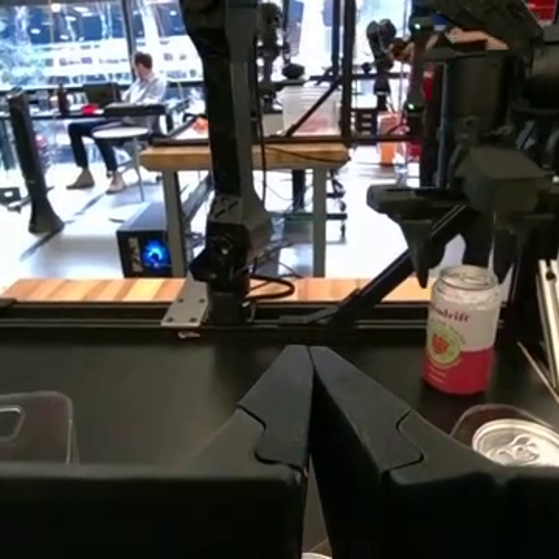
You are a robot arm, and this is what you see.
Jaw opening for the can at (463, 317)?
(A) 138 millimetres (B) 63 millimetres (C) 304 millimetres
(B)
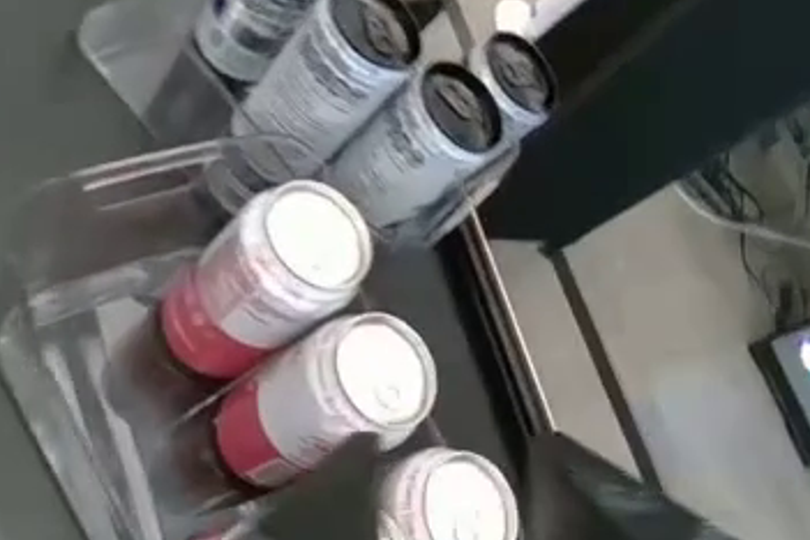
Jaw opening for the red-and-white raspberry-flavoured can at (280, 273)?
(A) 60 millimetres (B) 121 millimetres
(A)
